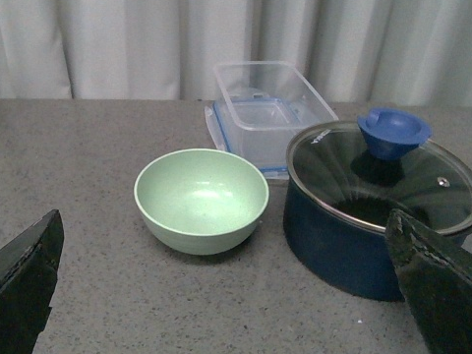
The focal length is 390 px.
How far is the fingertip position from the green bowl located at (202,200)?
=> ~359 millimeters
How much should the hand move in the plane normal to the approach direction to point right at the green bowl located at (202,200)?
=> right: 10 millimeters and down: 227 millimeters
